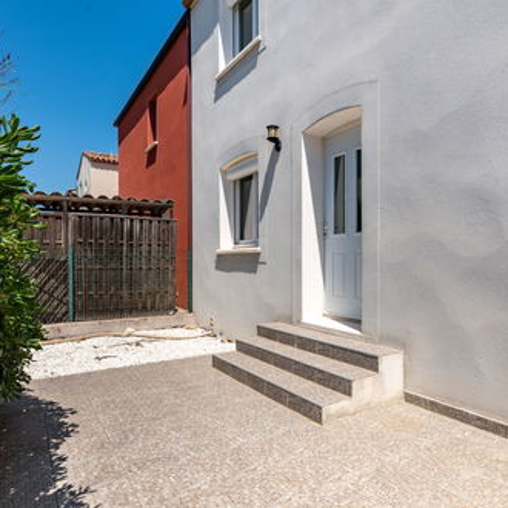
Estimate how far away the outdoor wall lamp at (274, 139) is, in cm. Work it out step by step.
Edge pixels: (273, 124), (276, 151)
Actual size ≈ 38.5 cm
Apparent size = √((276 − 273)² + (151 − 124)²) = 27 px
Focal length ≈ 390 px
Distance from the camera = focal length × actual size / apparent size = 390 × 38.5 / 27 = 556.1 cm
